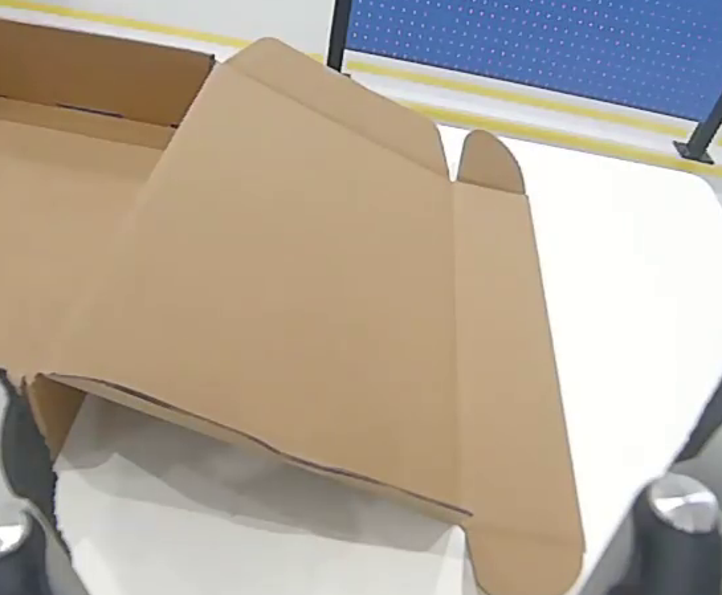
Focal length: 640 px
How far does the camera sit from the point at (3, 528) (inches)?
3.0 in
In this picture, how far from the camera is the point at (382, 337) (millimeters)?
351 mm
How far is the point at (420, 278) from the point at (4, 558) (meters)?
0.349 m
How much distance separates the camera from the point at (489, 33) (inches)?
94.3 in
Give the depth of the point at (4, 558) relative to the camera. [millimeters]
71 mm
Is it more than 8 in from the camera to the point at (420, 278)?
yes
